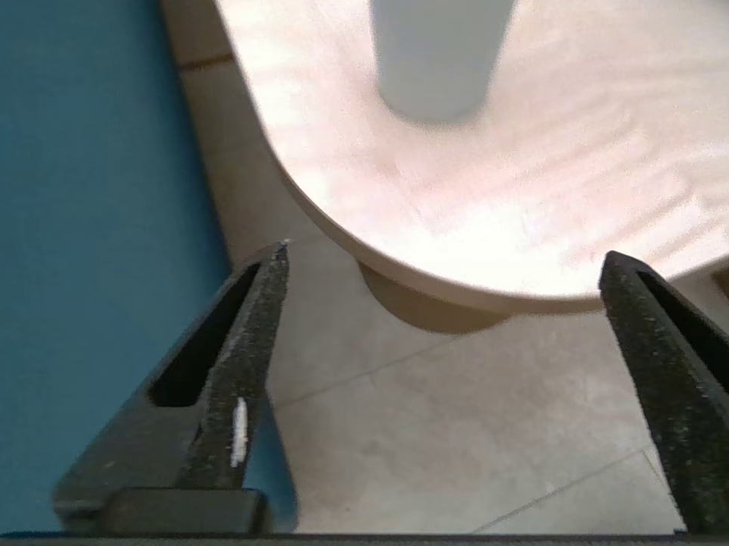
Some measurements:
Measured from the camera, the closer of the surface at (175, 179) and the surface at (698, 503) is the surface at (698, 503).
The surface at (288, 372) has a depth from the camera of 96.1 cm.
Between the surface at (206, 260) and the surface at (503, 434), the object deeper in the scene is the surface at (503, 434).
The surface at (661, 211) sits 24.0 cm from the camera.
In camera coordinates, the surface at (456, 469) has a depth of 87.8 cm.
